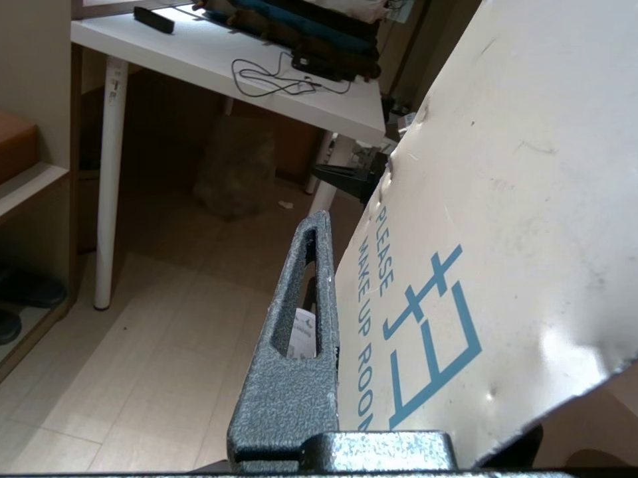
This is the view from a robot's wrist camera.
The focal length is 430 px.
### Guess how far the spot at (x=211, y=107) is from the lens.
186.2 cm.

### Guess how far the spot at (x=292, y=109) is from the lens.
80.7 cm.

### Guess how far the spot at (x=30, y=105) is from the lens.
83.4 cm.

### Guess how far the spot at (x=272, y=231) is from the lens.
173.3 cm.

